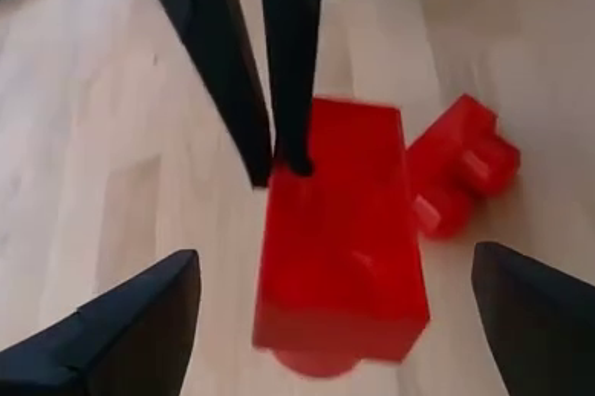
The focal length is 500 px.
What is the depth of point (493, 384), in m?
0.204
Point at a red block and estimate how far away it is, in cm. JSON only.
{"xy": [341, 309], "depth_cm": 8.8}
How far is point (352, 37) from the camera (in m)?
0.313
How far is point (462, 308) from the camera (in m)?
0.221
